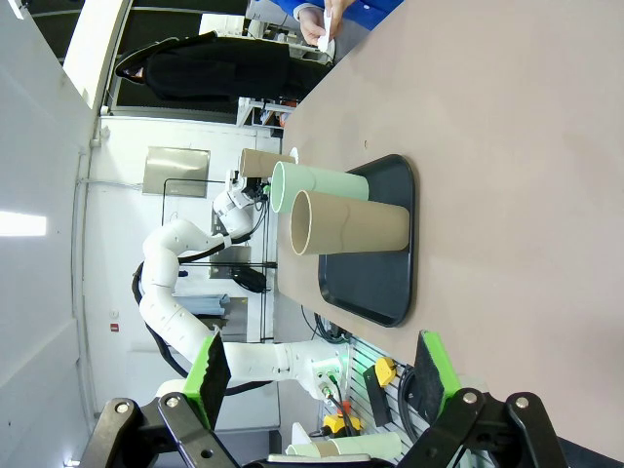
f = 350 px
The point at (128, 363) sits 384 centimeters from the camera.
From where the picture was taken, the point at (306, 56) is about 303 centimeters away.
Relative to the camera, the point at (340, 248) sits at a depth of 46 centimeters.
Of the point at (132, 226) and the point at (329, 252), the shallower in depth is the point at (329, 252).
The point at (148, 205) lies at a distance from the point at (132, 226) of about 33 centimeters.
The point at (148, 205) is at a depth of 391 centimeters.
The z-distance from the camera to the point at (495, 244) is 35 centimeters.
